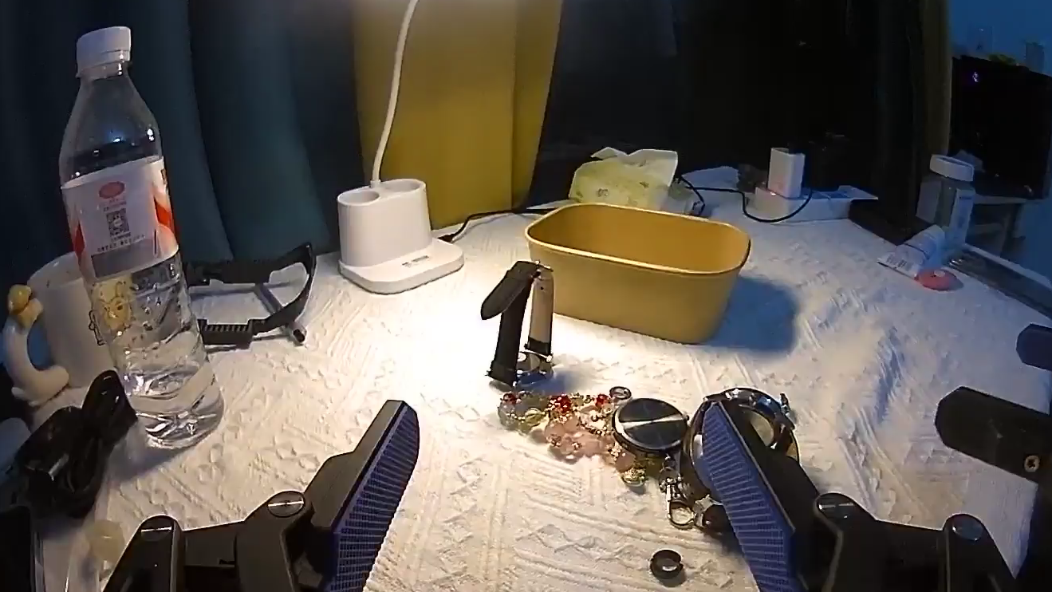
[request] The tan oval bin vs the white desk lamp, which is nearer the lens?
[reply] the tan oval bin
[request] Ignore everything else; how wide is the tan oval bin?
[reply] 145mm
